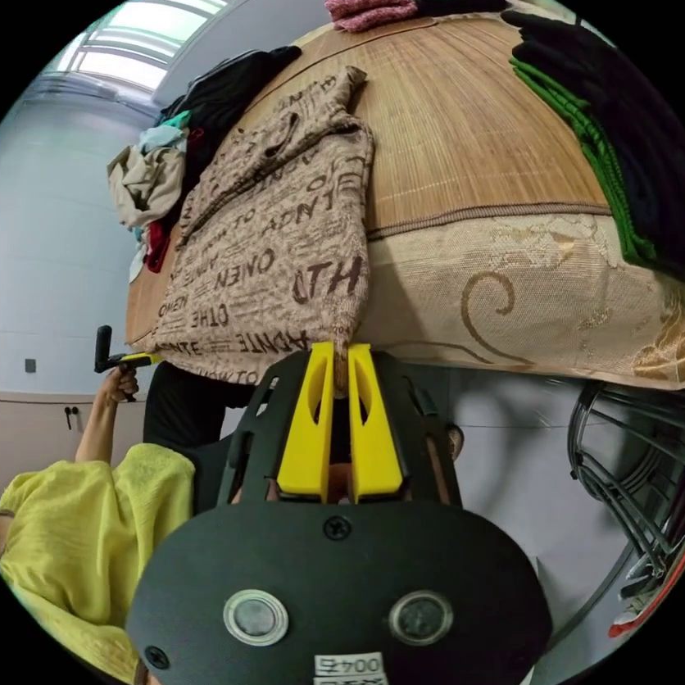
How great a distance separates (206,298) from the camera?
398 millimetres

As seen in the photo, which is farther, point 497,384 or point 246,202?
point 497,384

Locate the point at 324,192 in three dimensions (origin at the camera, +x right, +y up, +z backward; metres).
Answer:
(-0.023, 0.191, -0.258)

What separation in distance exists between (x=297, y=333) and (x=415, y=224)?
0.17 metres

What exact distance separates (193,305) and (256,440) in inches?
19.03

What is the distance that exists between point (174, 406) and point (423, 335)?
626 mm

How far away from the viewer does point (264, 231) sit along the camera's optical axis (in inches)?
12.59

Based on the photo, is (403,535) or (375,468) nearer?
(403,535)

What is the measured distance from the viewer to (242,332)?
1.107 ft

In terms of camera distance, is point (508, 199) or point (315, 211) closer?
point (508, 199)

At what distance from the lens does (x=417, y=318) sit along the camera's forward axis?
0.23m

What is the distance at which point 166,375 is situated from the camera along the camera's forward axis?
53.7 centimetres

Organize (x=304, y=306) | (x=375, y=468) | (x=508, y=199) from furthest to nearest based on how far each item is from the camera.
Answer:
(x=304, y=306), (x=508, y=199), (x=375, y=468)

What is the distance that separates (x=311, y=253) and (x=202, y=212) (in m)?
0.43

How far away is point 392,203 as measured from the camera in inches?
8.36

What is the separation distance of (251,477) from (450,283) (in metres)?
0.20

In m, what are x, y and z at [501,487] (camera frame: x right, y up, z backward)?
(0.525, -0.462, -0.544)

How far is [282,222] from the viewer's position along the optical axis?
29.6cm

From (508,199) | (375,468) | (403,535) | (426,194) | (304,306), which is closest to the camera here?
(403,535)

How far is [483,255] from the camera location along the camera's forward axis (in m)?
0.17

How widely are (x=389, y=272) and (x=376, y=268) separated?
0.01 meters

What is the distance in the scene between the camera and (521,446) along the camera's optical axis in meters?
0.55

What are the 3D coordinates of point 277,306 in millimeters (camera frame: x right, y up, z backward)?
(-83, 47, -284)
